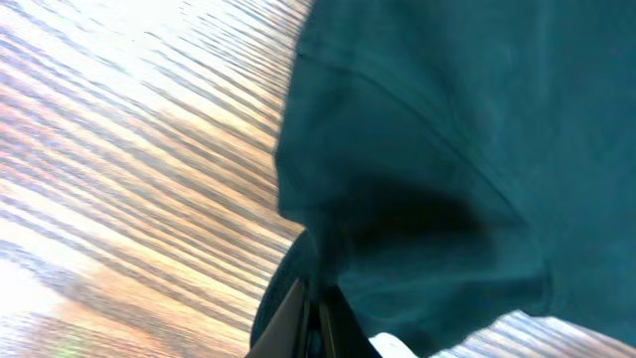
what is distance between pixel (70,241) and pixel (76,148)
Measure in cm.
Just about 4.5 centimeters.
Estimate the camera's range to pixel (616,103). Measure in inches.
Estimated at 5.9 inches.
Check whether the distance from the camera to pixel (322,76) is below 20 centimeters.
Yes.
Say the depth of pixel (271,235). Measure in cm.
Depth: 15.5 centimeters.
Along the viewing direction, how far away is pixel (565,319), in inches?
Maybe 7.5 inches.
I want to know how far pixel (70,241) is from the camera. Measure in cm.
Around 14.5 centimeters.
